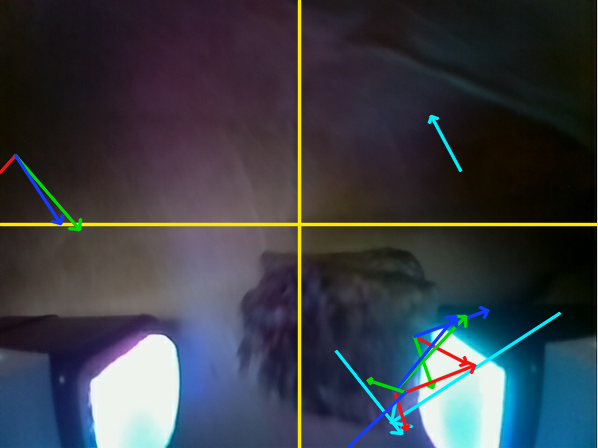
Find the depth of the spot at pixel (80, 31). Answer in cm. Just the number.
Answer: 11.6
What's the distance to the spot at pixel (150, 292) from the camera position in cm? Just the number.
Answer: 11.3
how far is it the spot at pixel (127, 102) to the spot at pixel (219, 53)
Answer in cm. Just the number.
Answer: 4.0
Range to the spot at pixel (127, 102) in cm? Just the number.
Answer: 11.4
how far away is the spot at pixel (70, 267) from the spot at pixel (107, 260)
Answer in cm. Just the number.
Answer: 1.6
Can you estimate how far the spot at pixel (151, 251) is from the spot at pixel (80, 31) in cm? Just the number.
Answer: 9.5
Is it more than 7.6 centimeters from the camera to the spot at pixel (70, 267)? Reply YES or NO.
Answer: YES
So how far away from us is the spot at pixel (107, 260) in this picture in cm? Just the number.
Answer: 11.4
